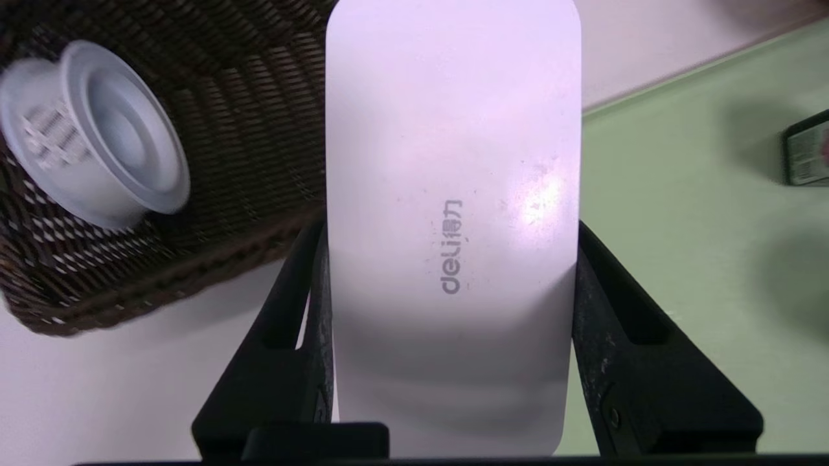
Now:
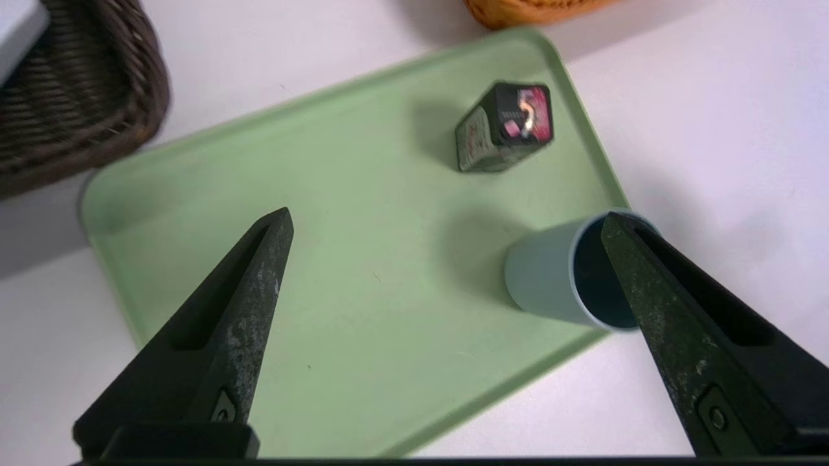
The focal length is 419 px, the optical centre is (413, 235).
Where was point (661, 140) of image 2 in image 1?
out of view
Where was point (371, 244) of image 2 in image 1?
[673, 266]
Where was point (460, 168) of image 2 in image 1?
[790, 180]
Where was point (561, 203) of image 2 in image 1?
out of view
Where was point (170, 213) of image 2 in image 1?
hidden
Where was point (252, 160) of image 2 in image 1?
hidden
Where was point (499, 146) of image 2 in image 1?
out of view
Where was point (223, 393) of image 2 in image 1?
on the gripper
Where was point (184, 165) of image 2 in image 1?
hidden
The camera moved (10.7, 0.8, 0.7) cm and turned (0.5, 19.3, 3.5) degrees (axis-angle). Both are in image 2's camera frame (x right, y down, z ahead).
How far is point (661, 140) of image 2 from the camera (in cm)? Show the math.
In image 1: out of view, so can't triangulate
Estimated depth ≈ 39.3 cm
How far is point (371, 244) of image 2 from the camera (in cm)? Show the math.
In image 1: (673, 266)
Lens distortion: small
Without the rotation = (673, 266) rotated by (-0.5, -19.3, -3.5) degrees = (507, 256)
Disparity in x = 507 - 371 = 136 px
Pixels from centre = 507 - 413 = 94 px
Depth = (focal length × move right - pixels from centre × move ahead) / disparity = (419 × 10.7 - 94 × 0.7) / 136 = (4483.3 - 65.8) / 136 = 4417.5 / 136 = 32.5 cm
